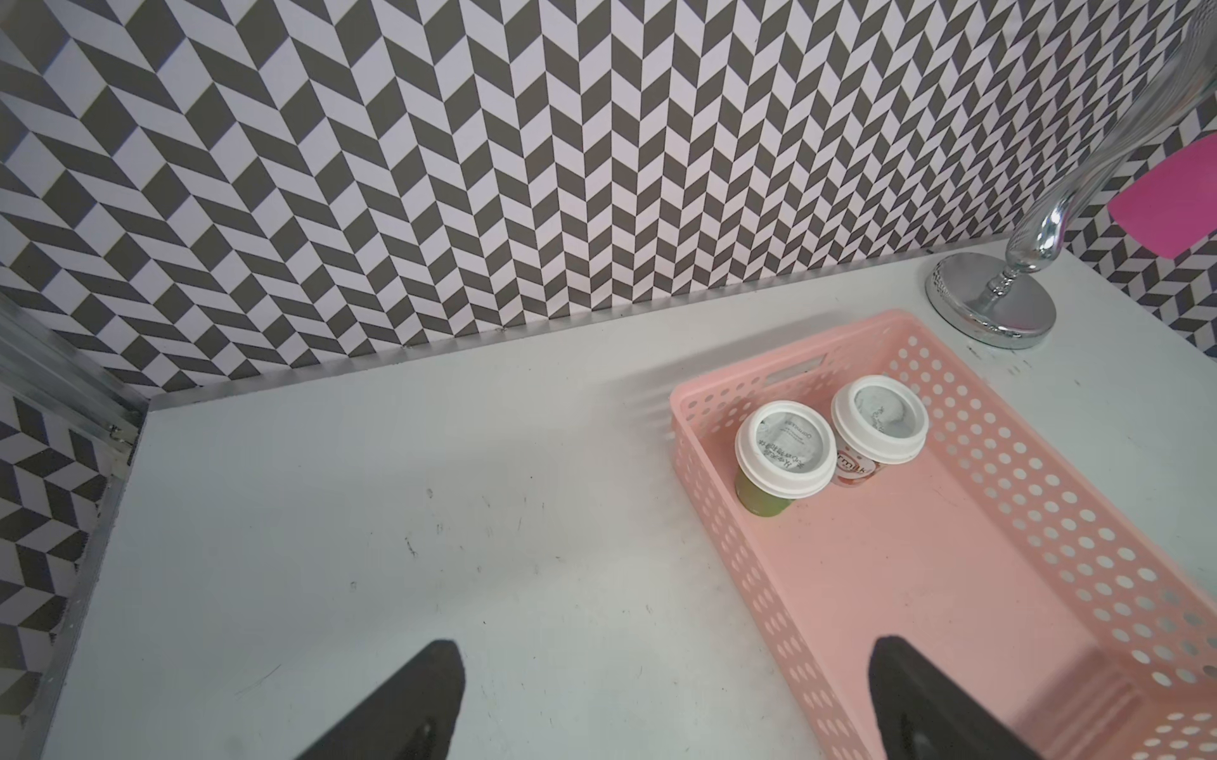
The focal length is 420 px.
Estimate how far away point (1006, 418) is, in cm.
34.2
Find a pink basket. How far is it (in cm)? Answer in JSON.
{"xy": [978, 552], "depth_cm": 35.8}
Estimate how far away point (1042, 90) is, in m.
0.486
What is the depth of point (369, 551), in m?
0.323
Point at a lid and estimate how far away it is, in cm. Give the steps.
Pixel: (783, 439)
Endpoints: (736, 449), (835, 449)
Size in the image = 835 - 736 = 99 px
Real size ≈ 6.9 cm
Depth = focal length · real size / size in the image = 420 · 6.9 / 99 = 29.3 cm
